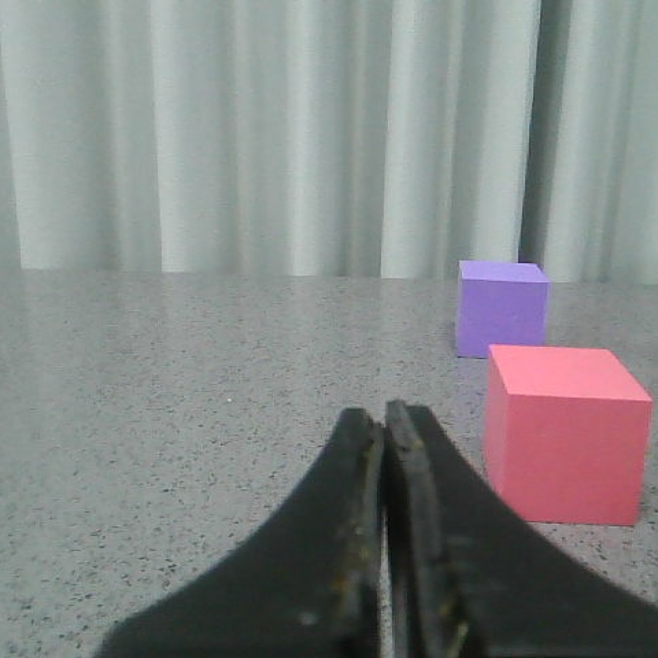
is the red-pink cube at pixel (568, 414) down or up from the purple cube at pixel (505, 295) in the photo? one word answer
down

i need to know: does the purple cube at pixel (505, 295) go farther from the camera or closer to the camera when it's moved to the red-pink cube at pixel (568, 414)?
closer

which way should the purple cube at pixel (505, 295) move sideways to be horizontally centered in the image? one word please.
left

